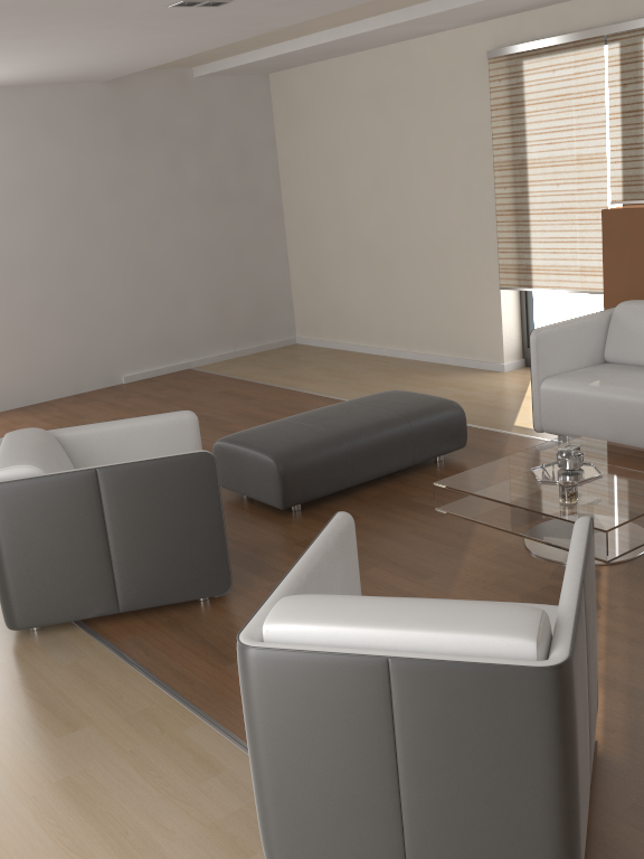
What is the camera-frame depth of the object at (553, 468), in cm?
424.5
